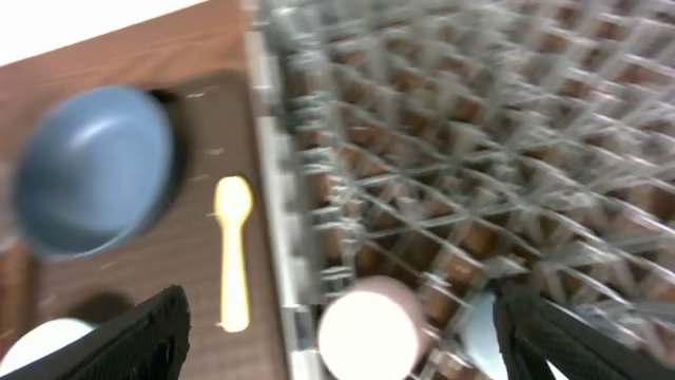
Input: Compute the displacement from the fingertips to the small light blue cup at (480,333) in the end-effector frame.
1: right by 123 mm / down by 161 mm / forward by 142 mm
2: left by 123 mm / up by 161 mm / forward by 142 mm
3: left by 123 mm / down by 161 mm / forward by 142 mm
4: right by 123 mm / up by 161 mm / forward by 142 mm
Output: 1
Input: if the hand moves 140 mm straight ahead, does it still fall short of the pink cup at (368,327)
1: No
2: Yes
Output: 1
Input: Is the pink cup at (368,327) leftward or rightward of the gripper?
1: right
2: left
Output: 1
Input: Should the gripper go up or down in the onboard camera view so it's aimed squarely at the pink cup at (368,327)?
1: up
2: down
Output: 2
